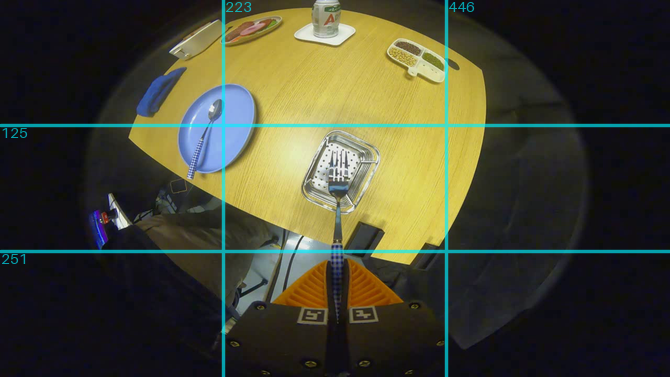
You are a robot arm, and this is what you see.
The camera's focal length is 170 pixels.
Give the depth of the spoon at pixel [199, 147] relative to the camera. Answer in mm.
244
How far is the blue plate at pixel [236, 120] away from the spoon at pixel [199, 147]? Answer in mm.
99
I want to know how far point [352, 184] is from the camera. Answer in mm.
307
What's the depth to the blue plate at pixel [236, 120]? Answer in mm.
260
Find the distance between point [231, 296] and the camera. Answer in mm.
272
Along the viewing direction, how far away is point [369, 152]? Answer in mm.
296
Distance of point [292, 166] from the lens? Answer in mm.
297
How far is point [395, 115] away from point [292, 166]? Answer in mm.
227
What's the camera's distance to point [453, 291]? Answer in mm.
233
